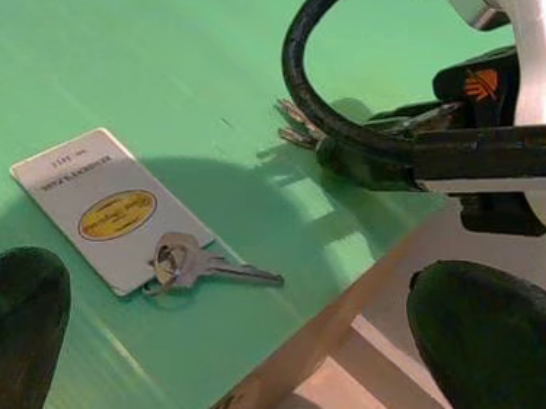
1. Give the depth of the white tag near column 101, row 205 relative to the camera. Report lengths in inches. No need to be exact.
10
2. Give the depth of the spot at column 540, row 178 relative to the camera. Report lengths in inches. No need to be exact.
6
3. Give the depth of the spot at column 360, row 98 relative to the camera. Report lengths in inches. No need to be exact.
13
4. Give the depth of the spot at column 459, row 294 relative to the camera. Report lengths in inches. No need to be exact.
4
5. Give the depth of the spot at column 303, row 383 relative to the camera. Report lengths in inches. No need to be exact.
31
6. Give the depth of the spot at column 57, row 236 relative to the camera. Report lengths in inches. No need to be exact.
9
